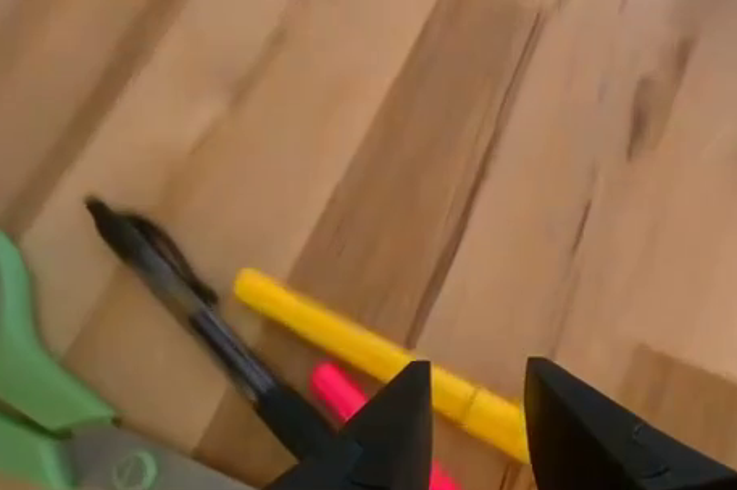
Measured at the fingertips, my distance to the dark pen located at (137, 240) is 11 cm.
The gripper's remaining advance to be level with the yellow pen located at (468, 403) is 2 cm.
